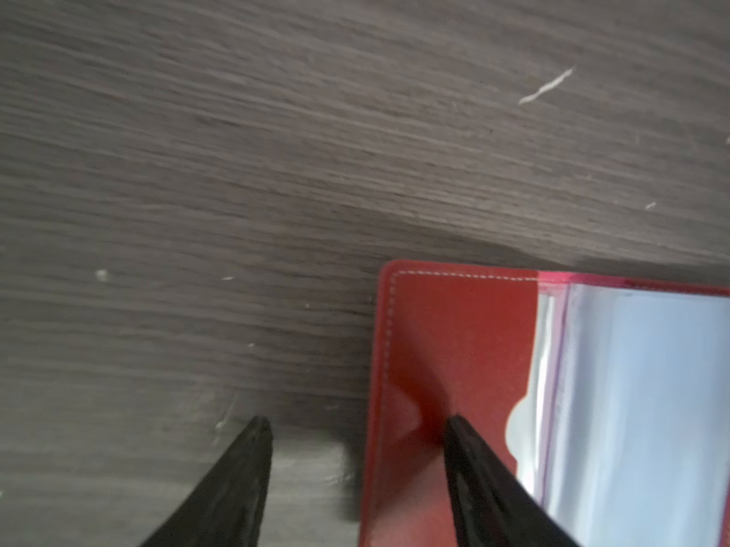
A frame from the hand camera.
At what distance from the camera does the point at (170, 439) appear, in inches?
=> 3.6 inches
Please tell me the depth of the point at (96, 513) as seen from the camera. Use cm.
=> 9.0 centimetres
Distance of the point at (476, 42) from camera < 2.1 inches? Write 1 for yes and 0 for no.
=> 0
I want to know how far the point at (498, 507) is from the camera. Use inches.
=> 2.6 inches
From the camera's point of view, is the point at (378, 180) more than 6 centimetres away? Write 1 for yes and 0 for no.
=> 1
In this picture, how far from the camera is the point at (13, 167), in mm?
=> 77 millimetres
